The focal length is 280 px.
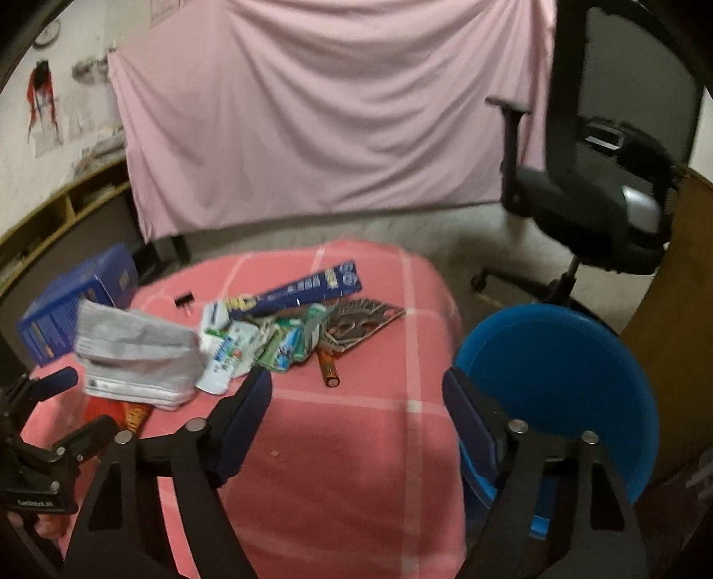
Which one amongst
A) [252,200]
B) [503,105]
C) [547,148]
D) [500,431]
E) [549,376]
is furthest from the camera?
[252,200]

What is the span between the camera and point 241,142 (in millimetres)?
891

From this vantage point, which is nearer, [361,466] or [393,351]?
[361,466]

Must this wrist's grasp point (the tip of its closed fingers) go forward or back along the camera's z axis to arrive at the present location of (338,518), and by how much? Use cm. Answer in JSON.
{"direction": "back", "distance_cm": 2.4}

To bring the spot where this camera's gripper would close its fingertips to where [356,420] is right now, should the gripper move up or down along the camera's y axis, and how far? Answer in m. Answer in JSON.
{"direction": "down", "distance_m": 0.038}

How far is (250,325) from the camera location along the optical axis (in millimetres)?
224

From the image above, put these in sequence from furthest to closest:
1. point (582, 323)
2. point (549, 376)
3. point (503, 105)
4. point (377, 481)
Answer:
point (503, 105) > point (549, 376) > point (582, 323) > point (377, 481)

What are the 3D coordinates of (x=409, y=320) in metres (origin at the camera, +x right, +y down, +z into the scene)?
(0.047, 0.020, 0.229)

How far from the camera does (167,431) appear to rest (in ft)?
0.47

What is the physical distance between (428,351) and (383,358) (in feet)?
0.12

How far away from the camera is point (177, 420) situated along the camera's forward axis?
15.0 centimetres

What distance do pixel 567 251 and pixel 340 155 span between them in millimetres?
1100

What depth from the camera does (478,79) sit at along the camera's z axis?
0.65 m

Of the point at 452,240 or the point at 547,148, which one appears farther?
the point at 452,240

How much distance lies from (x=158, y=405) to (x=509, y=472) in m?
0.20

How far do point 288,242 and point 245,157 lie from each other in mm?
445

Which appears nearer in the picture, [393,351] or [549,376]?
[393,351]

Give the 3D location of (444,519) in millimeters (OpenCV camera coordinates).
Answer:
(48, 119, 104)

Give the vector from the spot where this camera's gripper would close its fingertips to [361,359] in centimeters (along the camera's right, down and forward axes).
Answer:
(0.4, 0.8, 6.5)

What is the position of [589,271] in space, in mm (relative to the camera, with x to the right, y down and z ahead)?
(1141, -122, 960)

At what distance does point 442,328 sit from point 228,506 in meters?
0.21

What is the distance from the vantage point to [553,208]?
1.342ft

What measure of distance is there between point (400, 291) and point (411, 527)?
205 millimetres

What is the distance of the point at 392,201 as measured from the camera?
101.0 centimetres

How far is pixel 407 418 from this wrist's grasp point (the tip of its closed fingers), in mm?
55

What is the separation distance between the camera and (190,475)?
4.8cm

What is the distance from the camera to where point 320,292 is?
225 mm
